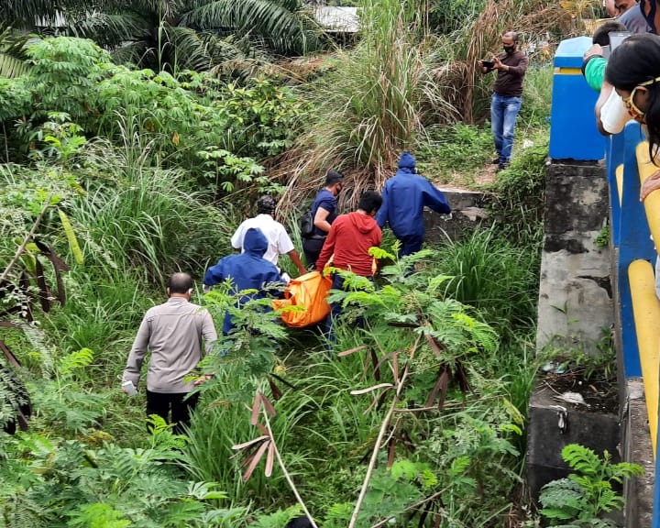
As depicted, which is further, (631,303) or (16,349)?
(16,349)

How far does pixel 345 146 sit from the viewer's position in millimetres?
8641

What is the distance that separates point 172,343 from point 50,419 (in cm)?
137

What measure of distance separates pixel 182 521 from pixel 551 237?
125 inches

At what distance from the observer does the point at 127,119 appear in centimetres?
852

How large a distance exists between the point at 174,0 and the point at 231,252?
8529 millimetres

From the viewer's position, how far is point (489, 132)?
9852mm

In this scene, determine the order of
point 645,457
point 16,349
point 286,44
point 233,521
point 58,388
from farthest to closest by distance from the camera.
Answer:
point 286,44 > point 16,349 > point 233,521 > point 58,388 > point 645,457

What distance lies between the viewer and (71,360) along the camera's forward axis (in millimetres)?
3328

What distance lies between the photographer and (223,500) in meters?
4.48

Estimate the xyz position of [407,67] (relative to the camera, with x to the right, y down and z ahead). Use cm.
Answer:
(90, -228, 902)

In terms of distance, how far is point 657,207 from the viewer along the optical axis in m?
1.81

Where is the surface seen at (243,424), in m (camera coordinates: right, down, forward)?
(-0.52, 0.97, 4.68)

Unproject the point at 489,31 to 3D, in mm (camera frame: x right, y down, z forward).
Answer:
(2109, -3064, 10242)

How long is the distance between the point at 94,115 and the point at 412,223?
415 cm

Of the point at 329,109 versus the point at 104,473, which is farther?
the point at 329,109

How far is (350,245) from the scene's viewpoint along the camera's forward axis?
595 cm

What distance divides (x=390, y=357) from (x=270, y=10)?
12946mm

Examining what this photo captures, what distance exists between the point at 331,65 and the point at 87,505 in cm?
781

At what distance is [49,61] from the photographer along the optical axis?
27.1ft

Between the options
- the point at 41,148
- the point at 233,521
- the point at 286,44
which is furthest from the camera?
the point at 286,44

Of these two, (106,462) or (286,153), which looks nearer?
(106,462)

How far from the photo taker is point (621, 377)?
3.04 meters
